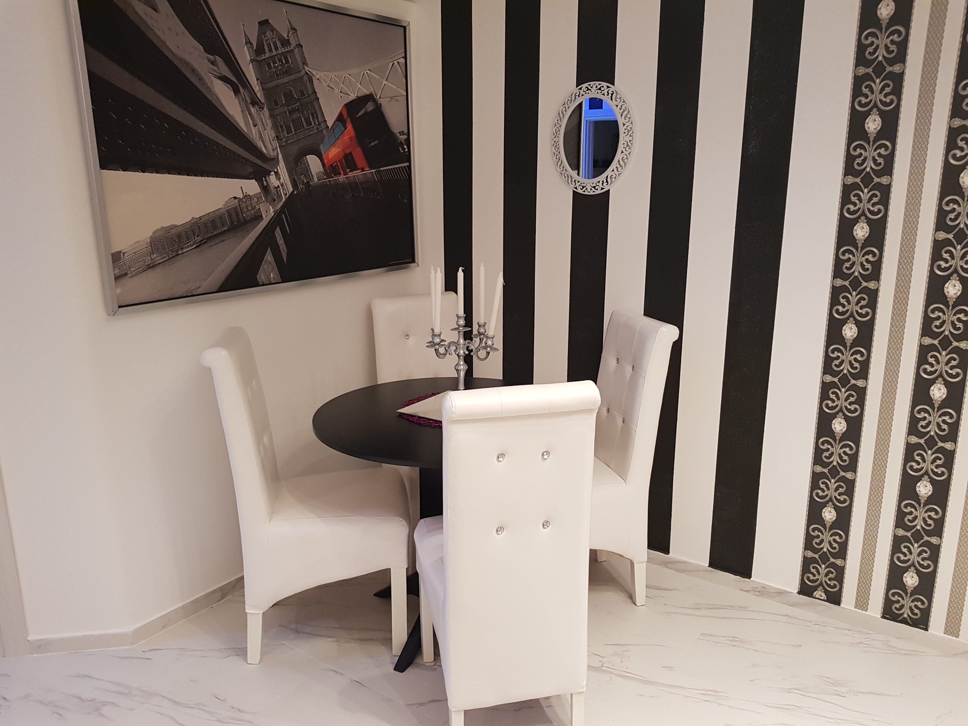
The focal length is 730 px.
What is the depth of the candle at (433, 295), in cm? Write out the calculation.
Edges: (435, 268), (435, 331)
Real size ≈ 21.6 cm
Size in the image = 331 − 268 = 63 px
Distance from the camera = focal length × real size ÷ size in the image = 730 × 21.6 ÷ 63 = 250.3 cm
